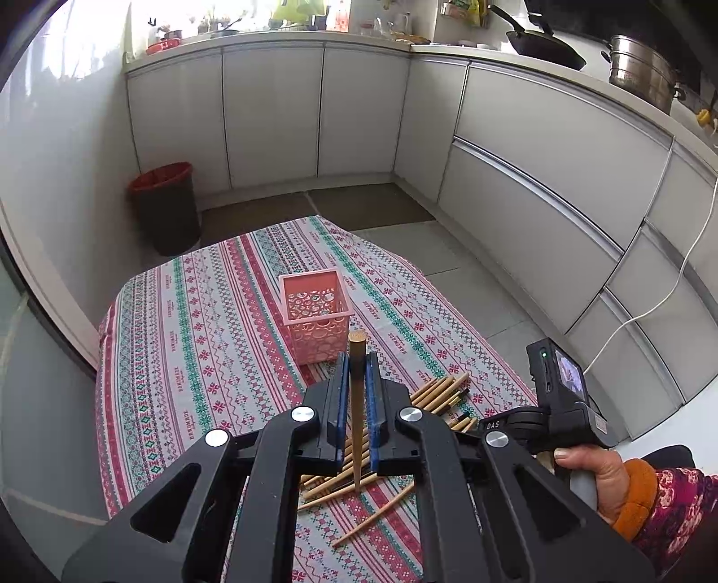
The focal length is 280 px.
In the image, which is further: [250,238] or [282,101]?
[282,101]

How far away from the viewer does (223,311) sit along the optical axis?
40.7 centimetres

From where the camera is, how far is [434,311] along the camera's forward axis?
45.3cm

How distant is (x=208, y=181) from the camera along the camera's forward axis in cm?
100.7

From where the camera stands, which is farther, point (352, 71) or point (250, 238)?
point (352, 71)

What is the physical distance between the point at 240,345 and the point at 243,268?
16.5 centimetres

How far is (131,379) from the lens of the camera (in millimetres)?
293

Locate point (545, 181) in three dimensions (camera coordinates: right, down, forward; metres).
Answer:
(0.529, -0.318, 0.612)

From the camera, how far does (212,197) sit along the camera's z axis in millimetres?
1072

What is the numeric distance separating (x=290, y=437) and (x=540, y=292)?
889 millimetres

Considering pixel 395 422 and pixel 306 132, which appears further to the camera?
pixel 306 132

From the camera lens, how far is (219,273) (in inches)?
18.11

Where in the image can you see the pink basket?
(317, 314)

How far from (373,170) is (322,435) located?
4.670ft

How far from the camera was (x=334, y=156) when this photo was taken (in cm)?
118.2

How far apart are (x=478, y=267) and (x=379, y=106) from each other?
845 millimetres

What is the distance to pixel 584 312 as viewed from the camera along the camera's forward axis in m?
0.588

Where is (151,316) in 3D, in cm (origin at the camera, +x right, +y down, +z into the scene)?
(-36.1, 4.0, 38.0)

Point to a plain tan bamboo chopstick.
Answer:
[357,404]
